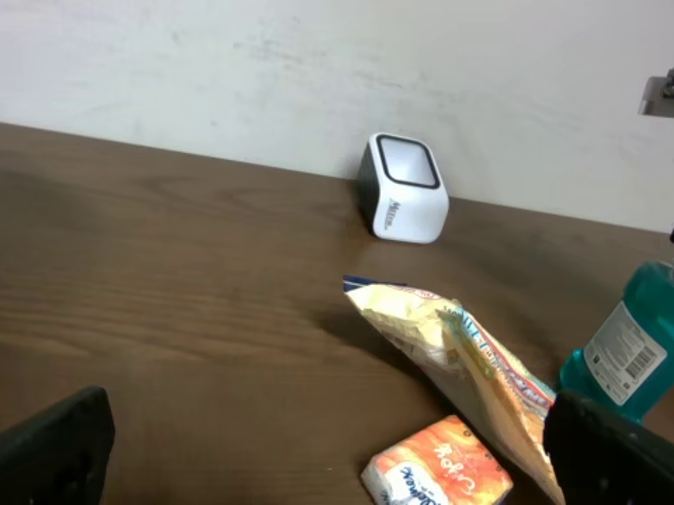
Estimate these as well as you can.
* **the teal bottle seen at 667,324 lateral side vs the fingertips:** right
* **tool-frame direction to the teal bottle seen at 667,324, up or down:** down
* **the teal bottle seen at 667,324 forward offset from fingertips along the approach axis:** 0.170 m
